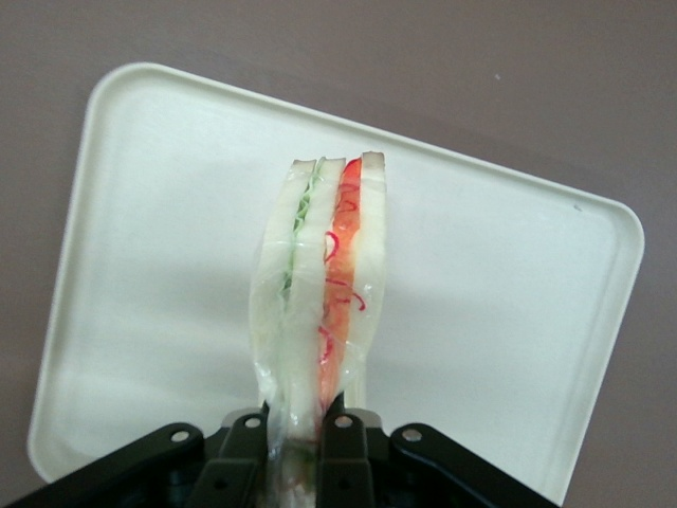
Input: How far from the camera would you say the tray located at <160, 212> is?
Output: Around 253 mm.
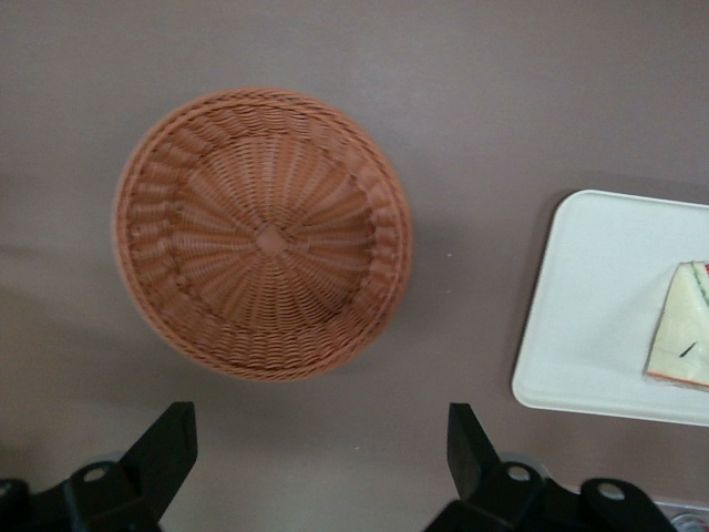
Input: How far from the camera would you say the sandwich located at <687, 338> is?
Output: Around 473 mm.
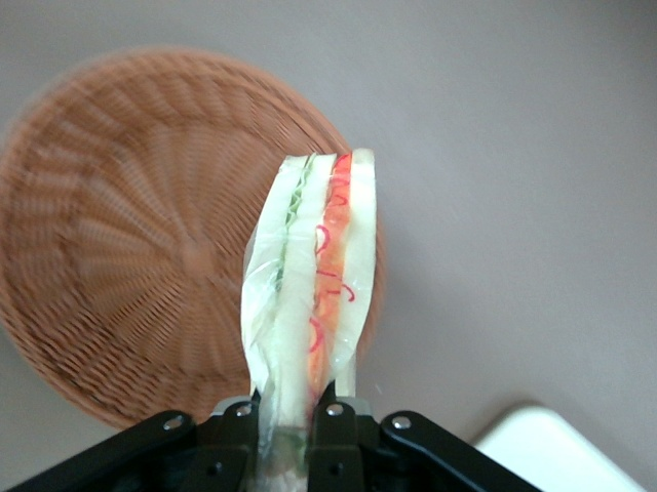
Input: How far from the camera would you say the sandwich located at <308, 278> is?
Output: Around 139 mm.
